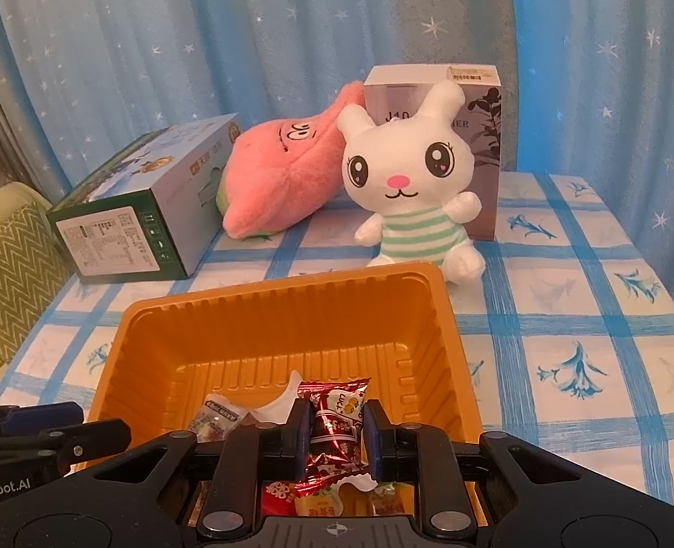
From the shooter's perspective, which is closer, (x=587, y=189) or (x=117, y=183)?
(x=117, y=183)

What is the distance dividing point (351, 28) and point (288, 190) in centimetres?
35.0

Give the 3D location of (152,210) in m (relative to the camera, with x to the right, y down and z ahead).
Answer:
(-0.202, -0.073, 0.390)

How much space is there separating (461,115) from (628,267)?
0.252 metres

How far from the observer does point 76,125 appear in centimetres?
90.0

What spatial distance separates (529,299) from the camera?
0.342m

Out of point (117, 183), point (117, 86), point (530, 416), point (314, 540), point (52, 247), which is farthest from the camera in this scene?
point (52, 247)

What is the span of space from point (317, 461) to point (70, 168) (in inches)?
51.34

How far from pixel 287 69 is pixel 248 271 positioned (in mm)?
394

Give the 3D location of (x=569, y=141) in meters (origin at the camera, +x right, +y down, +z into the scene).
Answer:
(0.363, -0.220, 0.511)

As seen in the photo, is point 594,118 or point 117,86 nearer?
point 594,118

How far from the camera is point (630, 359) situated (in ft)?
0.873

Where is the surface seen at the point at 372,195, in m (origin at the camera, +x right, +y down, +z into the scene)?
(0.031, -0.071, 0.343)

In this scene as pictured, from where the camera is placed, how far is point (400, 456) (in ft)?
0.286

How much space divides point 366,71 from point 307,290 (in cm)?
47.5

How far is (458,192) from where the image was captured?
1.074ft

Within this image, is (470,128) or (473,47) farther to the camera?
(473,47)

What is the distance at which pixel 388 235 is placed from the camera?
1.154 ft

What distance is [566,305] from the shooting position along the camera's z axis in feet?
1.074

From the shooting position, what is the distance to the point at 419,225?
0.333 meters

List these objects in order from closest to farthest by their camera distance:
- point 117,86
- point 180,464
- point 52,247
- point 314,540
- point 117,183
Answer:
point 314,540 → point 180,464 → point 117,183 → point 117,86 → point 52,247

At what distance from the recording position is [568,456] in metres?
0.222

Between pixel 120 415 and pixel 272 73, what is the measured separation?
0.594 metres
